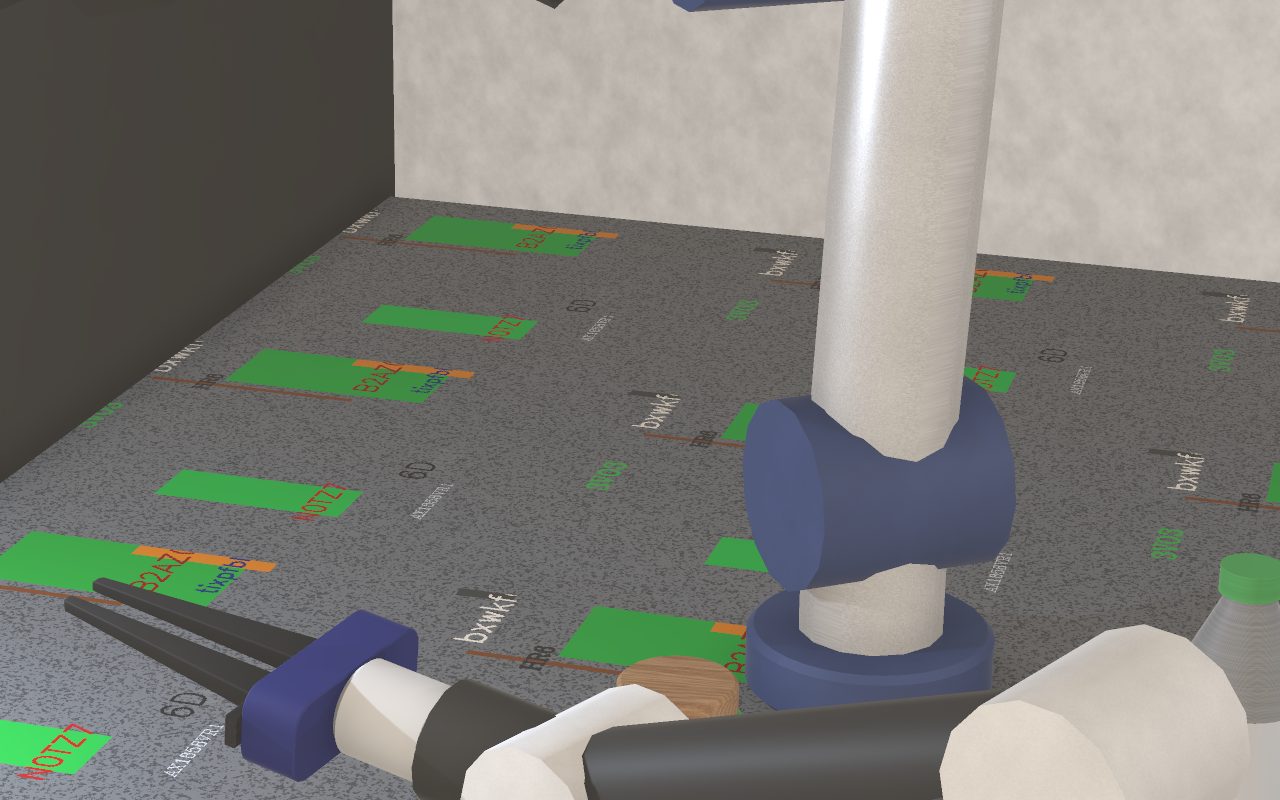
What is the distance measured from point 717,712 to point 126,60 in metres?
0.827

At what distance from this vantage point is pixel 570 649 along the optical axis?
163.3 centimetres

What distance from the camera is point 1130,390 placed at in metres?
2.058

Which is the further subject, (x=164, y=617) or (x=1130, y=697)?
(x=164, y=617)

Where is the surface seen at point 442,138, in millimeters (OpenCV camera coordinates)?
(-338, -447, 4900)

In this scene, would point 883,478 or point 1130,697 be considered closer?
point 1130,697

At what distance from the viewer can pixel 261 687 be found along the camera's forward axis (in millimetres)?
1217

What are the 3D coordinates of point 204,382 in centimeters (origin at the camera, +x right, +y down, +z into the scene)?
(-31.1, -1.2, 204.3)

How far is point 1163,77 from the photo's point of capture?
157.64 inches

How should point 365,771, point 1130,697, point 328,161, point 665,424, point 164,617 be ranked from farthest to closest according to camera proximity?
point 328,161
point 665,424
point 365,771
point 164,617
point 1130,697

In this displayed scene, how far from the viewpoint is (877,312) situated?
4.834 feet

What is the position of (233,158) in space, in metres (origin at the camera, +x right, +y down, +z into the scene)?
(-0.307, -0.182, 2.162)

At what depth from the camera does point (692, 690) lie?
4.439 feet

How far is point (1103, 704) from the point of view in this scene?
92.6 centimetres

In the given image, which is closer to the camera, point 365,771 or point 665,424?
point 365,771

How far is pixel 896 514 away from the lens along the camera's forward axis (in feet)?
4.940

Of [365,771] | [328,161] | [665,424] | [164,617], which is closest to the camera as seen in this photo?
[164,617]

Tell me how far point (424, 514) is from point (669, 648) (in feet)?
0.815

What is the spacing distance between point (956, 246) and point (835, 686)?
0.246 meters

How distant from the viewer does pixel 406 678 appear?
1.229 metres

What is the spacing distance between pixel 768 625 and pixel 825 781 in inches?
21.73

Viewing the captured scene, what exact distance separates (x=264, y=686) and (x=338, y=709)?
34 millimetres

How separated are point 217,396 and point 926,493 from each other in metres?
0.678
